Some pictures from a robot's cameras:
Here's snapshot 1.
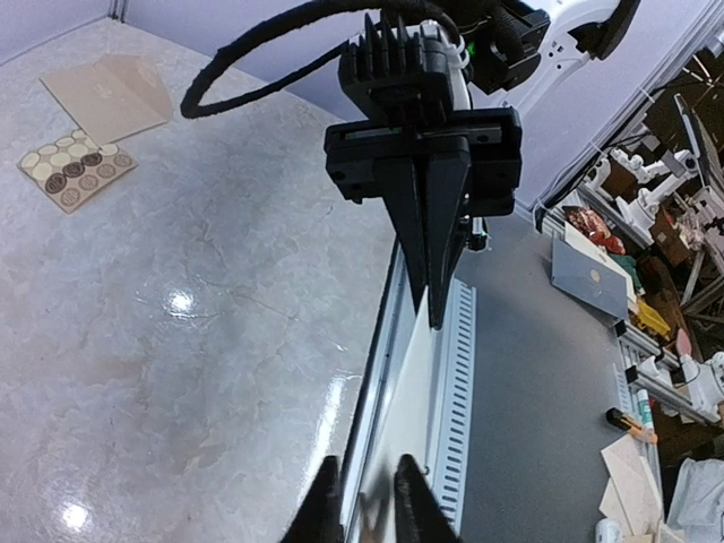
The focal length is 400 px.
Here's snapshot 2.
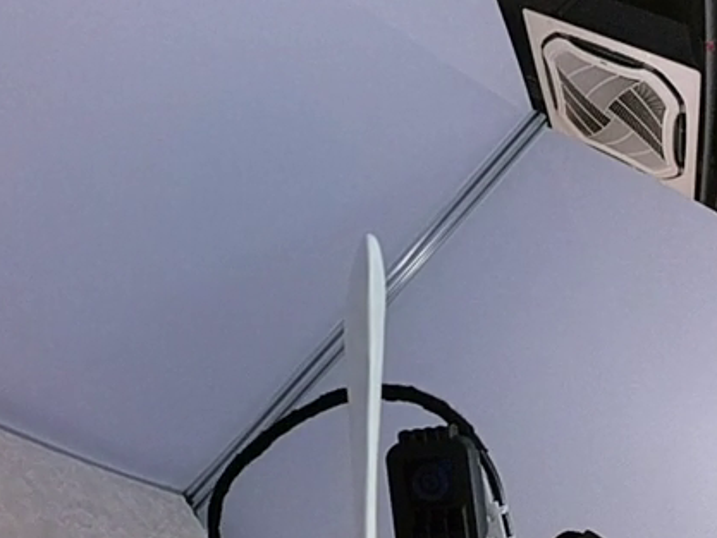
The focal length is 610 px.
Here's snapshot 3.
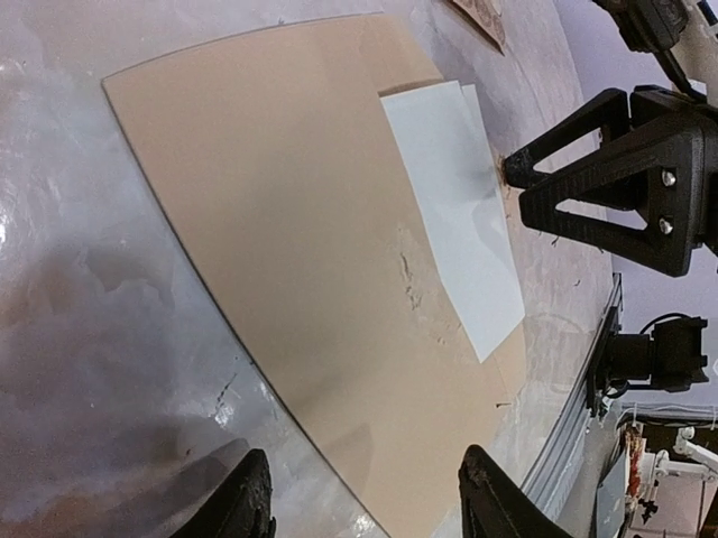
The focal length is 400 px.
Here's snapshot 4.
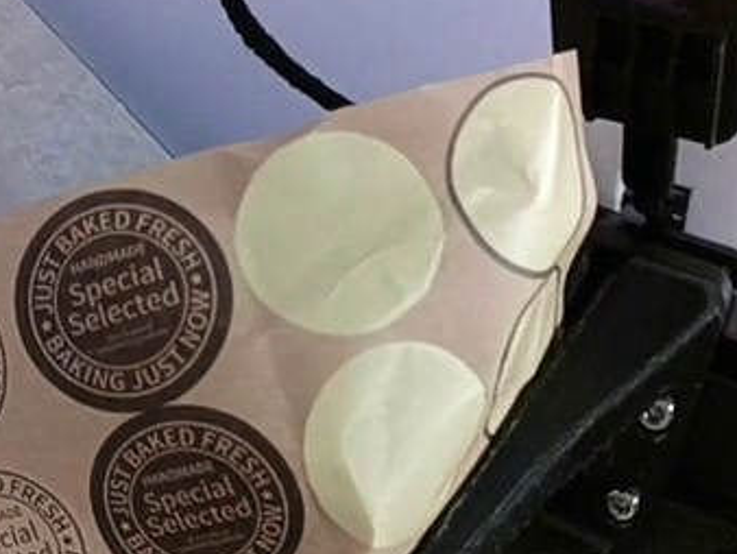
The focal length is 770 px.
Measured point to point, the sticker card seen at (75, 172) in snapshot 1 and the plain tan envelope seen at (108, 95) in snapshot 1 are 176 mm apart.
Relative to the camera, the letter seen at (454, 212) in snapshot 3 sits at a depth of 184 mm.
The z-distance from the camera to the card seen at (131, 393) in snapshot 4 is 88 mm.
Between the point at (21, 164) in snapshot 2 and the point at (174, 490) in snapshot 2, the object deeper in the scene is the point at (174, 490) in snapshot 2.
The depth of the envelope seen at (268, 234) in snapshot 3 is 111 mm.
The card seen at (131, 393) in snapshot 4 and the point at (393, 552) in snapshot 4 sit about 37 mm from each other.
